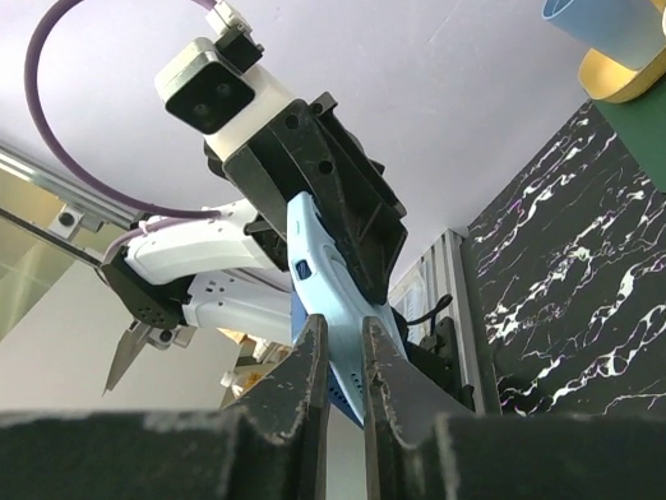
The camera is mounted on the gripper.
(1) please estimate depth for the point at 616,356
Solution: About 414mm from the camera.
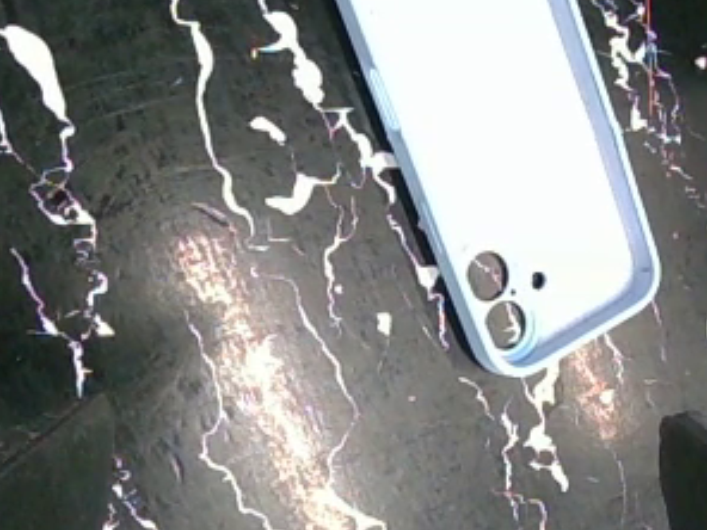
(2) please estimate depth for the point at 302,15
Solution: About 277mm from the camera.
